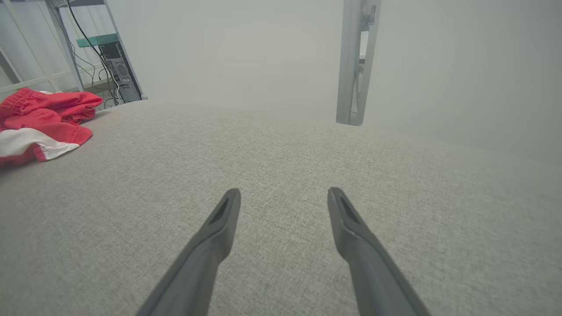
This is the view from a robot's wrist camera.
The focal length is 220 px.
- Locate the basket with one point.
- basket not visible
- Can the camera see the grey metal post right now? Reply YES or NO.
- YES
